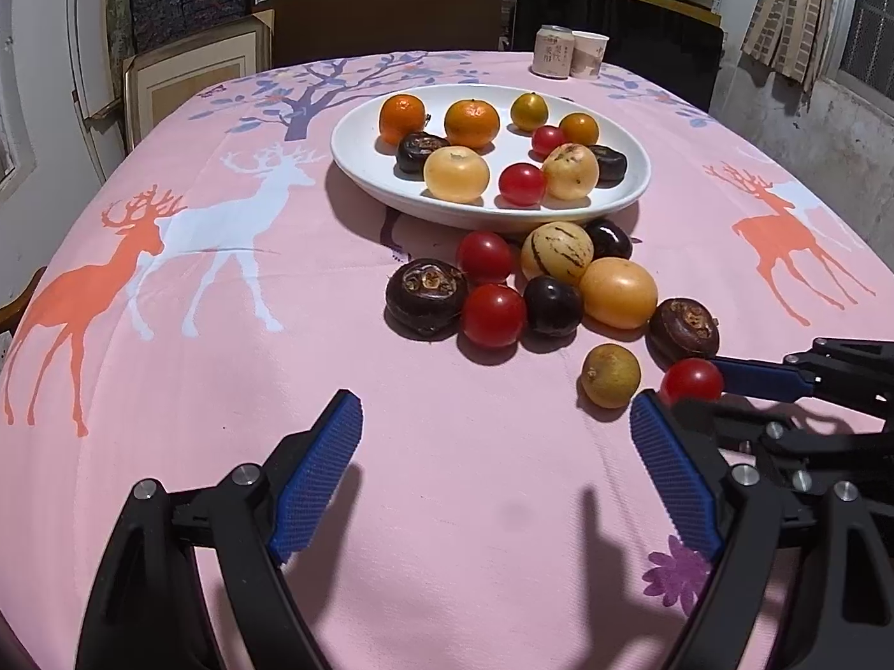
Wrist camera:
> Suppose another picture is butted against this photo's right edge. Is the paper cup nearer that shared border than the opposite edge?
Yes.
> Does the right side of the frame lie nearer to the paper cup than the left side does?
Yes.
